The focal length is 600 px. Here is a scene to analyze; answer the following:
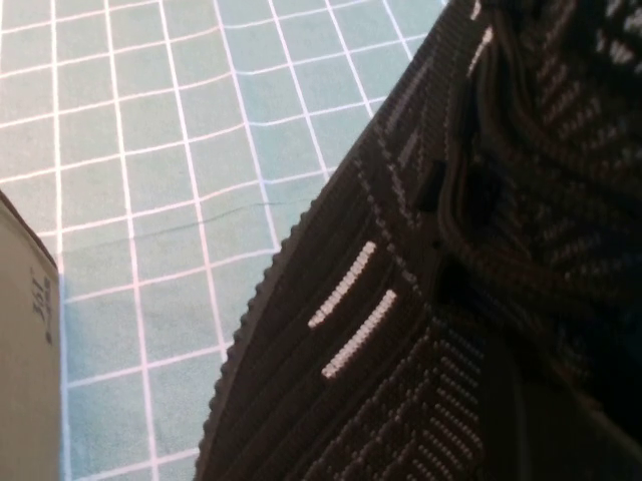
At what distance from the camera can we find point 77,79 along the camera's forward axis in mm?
412

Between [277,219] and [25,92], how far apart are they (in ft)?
0.67

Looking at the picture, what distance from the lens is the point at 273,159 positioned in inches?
14.42

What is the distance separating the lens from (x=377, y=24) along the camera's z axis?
0.42 m

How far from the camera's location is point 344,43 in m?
0.42

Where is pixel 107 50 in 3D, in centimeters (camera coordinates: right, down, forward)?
(-14.6, -13.9, 42.6)

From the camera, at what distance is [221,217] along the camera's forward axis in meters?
0.35

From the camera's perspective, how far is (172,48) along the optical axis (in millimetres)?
424

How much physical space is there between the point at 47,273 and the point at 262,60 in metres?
0.20

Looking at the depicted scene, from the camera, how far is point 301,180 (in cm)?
35.6

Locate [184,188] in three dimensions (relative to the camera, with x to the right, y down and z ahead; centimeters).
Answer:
(-7.9, -3.6, 35.8)

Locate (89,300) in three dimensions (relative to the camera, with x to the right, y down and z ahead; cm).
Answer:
(-12.0, 2.7, 32.3)

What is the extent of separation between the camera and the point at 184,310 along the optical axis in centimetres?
31.6

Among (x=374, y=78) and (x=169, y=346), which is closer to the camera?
(x=169, y=346)

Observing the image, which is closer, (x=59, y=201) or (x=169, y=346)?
(x=169, y=346)

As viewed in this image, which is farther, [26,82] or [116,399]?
[26,82]

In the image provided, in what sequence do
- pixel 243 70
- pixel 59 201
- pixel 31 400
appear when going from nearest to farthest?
pixel 31 400 → pixel 59 201 → pixel 243 70

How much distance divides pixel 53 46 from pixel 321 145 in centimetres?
21.4

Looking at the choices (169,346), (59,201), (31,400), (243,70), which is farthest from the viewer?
(243,70)

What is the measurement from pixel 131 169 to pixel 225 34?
0.13m

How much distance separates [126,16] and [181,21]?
0.04 metres

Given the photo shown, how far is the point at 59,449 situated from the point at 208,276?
10.8 cm

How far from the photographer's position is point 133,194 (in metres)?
0.36
